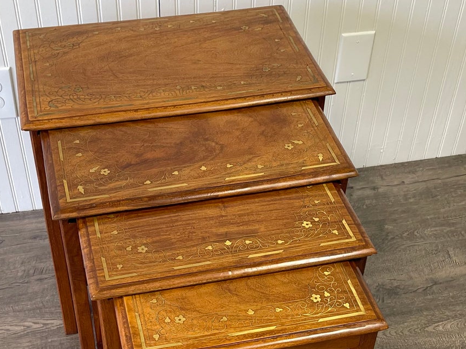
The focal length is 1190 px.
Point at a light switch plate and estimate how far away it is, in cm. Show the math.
Location: (354, 56)
Opposite edges: (344, 81), (364, 30)
Size in pixels = sqrt((364 - 344)**2 + (81 - 30)**2) = 55 px
Actual size ~ 10.2 cm
Distance from the camera = focal length * actual size / size in pixels = 1190 * 10.2 / 55 = 220.7 cm
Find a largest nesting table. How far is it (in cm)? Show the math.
Location: (165, 126)
Opposite edges: (39, 183), (313, 60)
Size in pixels = sqrt((313 - 39)**2 + (183 - 60)**2) = 300 px
Actual size ~ 44.2 cm
Distance from the camera = focal length * actual size / size in pixels = 1190 * 44.2 / 300 = 175.3 cm
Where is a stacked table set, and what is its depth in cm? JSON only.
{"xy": [199, 227], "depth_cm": 162.2}
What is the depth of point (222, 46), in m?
1.862
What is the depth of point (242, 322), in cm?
153.3
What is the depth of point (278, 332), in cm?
152.4
